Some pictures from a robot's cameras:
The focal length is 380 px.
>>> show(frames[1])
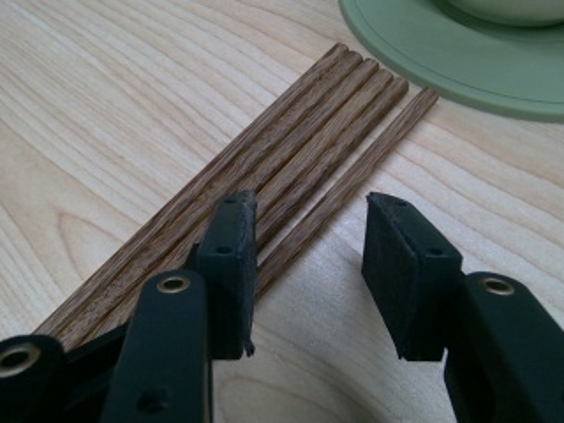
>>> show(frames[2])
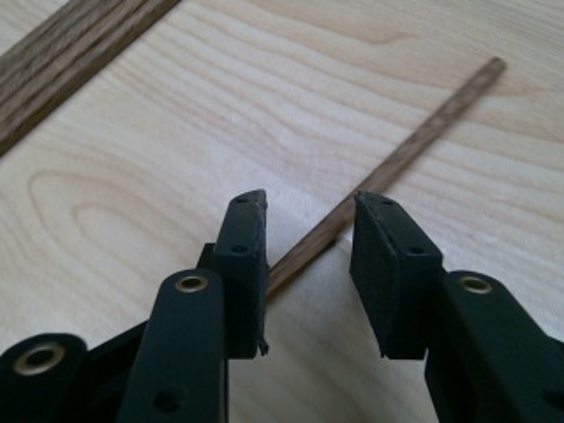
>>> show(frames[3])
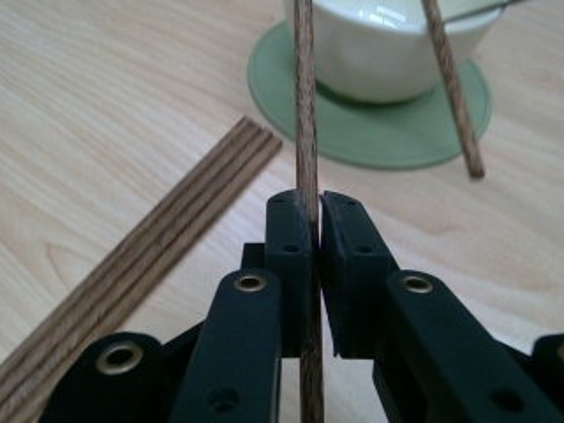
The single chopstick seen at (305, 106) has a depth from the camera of 4.8 inches.
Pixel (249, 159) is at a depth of 8.1 inches.
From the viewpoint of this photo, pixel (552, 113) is 9.9 inches away.
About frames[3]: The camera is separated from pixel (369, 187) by 8.1 inches.
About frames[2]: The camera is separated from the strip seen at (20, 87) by 5.4 inches.
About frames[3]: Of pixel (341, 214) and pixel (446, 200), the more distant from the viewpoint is pixel (446, 200).
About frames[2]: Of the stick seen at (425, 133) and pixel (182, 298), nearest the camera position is pixel (182, 298).
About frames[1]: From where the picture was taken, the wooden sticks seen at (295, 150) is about 5.1 inches away.
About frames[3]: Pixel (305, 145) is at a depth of 4.4 inches.
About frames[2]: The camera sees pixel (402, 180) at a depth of 4.8 inches.
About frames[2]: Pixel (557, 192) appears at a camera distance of 4.7 inches.
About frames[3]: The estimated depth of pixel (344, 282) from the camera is 3.0 inches.
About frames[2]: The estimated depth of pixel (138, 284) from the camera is 4.3 inches.
